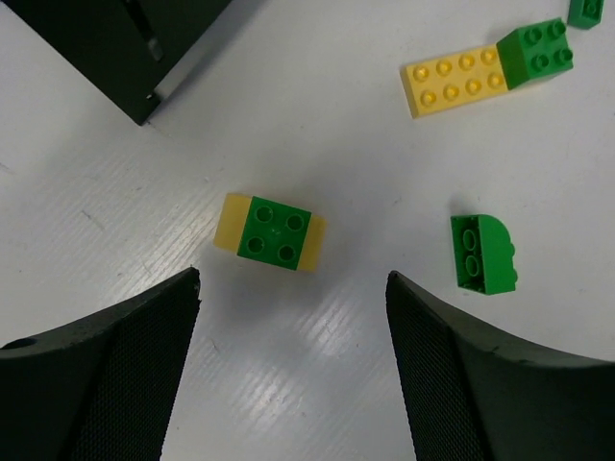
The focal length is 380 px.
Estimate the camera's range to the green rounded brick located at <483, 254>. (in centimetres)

21.7 cm

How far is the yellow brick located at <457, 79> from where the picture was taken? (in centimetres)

23.7 cm

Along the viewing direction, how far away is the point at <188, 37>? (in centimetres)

19.4 cm

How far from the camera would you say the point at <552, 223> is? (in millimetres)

257 mm

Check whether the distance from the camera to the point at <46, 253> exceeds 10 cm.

yep

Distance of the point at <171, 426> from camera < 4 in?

nope

